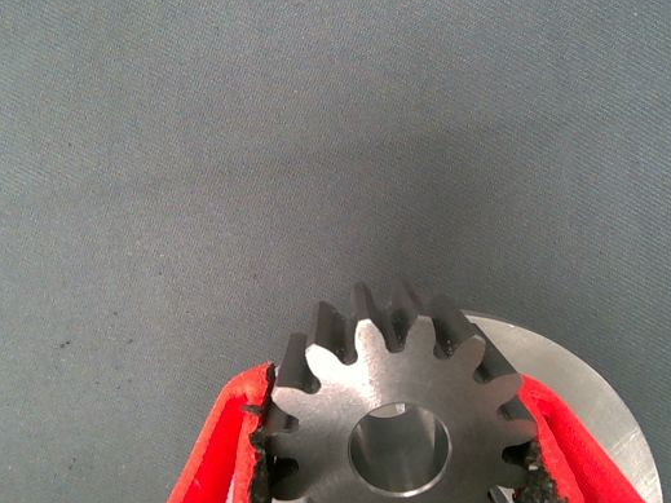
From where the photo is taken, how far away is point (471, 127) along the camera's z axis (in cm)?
14.8

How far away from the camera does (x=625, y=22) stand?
14.6 centimetres

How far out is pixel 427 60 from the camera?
0.146m

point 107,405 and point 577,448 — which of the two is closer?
point 577,448

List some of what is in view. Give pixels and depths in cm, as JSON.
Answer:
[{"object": "smaller gear", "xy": [397, 444], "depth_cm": 8.2}, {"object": "plate", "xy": [601, 418], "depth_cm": 15.3}]

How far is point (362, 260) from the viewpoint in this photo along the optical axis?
15.1 cm

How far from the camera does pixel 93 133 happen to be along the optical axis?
0.483 feet

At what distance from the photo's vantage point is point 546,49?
0.480ft

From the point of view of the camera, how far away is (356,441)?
0.079m

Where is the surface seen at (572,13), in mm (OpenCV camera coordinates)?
(68, -69, 146)

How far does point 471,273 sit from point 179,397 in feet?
0.320

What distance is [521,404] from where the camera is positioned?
0.078 meters

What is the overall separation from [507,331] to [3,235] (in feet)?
0.501

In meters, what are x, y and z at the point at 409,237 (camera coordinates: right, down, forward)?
(0.022, -0.004, 0.151)

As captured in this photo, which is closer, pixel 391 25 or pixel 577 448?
pixel 577 448

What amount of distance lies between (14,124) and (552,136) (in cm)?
15.7

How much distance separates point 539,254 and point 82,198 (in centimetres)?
13.8

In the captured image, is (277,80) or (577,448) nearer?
(577,448)
